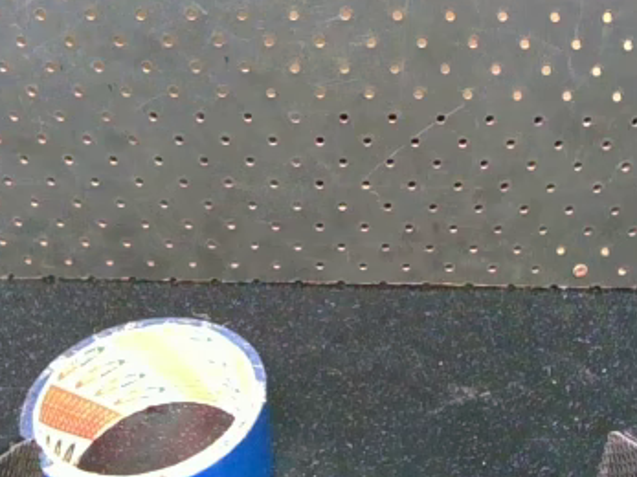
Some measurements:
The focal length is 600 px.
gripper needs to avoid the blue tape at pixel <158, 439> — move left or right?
right
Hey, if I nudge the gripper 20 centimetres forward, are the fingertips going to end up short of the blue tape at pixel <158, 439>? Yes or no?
no
